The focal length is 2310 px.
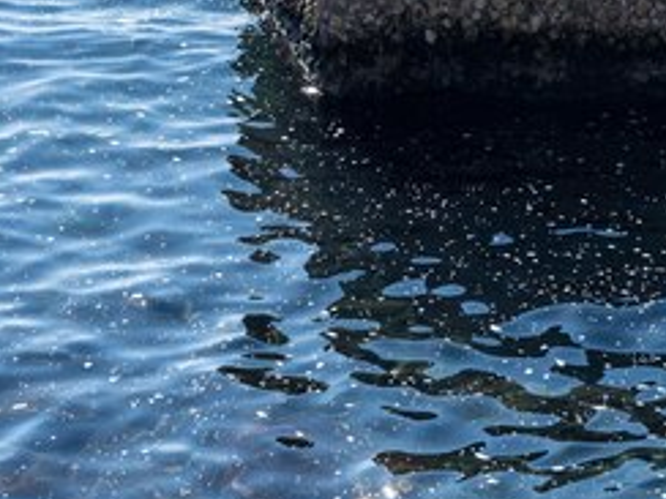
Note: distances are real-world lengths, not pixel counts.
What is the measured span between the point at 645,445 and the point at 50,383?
299 cm

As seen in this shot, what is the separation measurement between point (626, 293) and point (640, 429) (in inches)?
61.5

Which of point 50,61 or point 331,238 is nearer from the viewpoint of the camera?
point 331,238

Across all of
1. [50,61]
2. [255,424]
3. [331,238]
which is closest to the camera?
[255,424]

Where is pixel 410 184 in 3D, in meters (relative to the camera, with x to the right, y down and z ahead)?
(0.47, -0.40, 14.00)

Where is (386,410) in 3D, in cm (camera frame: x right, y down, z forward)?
(26, 79, 1142)

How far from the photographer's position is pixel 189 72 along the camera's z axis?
15.9 metres

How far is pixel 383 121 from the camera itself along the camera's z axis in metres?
14.8

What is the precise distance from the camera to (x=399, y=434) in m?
11.2

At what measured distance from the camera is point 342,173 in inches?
559

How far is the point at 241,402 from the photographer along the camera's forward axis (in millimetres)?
11505

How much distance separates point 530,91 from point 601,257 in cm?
211

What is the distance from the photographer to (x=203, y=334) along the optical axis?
12.3 meters

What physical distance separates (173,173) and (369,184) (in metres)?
1.26

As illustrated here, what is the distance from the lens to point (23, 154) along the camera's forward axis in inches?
573

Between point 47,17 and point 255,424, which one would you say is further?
point 47,17

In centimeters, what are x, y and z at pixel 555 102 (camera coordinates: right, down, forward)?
(144, -95, 1491)

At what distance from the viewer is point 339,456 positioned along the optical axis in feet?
36.0

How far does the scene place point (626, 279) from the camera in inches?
506

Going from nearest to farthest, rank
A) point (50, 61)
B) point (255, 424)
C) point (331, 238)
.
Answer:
point (255, 424) < point (331, 238) < point (50, 61)

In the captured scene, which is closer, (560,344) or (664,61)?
(560,344)

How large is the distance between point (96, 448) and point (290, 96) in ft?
15.8

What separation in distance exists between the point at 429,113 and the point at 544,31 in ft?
2.95
